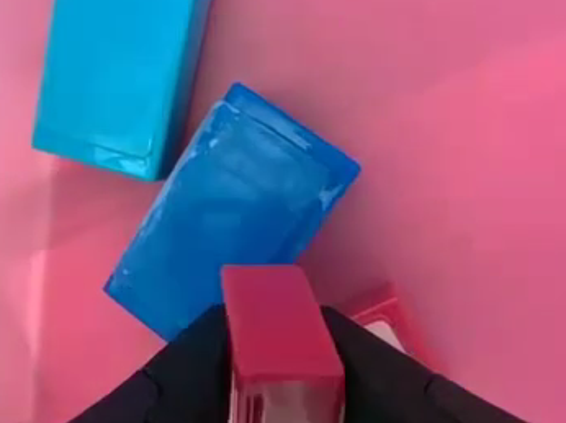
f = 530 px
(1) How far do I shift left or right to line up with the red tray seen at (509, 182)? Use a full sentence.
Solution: Taken left-right from the claw, the red tray is located 5.9 cm to the right.
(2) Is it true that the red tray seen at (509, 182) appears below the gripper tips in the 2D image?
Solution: No.
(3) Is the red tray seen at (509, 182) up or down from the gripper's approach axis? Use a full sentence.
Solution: In the gripper frame, pointing straight at the red tray seen at (509, 182) requires the gripper to move up.
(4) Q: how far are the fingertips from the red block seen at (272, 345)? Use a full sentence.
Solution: The straight-line distance between the gripper tips and the red block is 2.5 cm.
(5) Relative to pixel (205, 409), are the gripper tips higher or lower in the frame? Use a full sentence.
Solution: In the frame, the gripper tips appear higher than pixel (205, 409).
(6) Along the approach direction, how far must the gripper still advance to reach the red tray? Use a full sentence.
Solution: Along where the gripper points, the separation between its tips and the red tray is 2.7 cm.
